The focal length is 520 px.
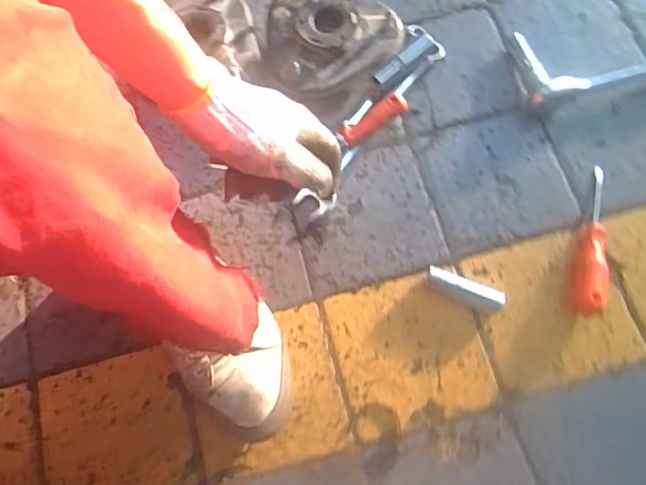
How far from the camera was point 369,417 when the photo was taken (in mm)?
519

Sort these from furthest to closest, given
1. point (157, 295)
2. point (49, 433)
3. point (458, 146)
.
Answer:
point (458, 146), point (49, 433), point (157, 295)

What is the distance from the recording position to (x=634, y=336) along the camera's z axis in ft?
1.738

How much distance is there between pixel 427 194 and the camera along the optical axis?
587mm

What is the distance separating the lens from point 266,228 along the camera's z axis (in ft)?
1.925

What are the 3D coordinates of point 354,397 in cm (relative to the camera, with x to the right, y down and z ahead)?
(3.2, 15.6, 52.6)

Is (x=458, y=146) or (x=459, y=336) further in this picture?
(x=458, y=146)

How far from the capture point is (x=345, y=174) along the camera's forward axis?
607 millimetres

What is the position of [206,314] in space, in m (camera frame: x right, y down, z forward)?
(-0.079, 0.049, 0.355)

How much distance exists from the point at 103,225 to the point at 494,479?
43.8cm

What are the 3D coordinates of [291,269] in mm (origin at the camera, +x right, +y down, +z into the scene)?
(-34, 29, 572)

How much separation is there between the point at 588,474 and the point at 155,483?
414 millimetres

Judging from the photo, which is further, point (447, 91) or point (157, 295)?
point (447, 91)

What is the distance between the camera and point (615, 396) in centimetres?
51.5

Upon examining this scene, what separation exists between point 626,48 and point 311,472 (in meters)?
0.605

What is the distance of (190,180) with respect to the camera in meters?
0.615

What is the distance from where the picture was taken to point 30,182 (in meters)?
0.189

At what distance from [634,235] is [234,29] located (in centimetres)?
51.4

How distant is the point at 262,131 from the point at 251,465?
322 millimetres

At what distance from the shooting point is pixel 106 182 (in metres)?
0.238

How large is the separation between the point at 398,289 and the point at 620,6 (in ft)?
1.514

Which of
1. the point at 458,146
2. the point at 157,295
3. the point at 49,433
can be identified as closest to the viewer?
the point at 157,295

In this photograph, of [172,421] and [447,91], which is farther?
[447,91]
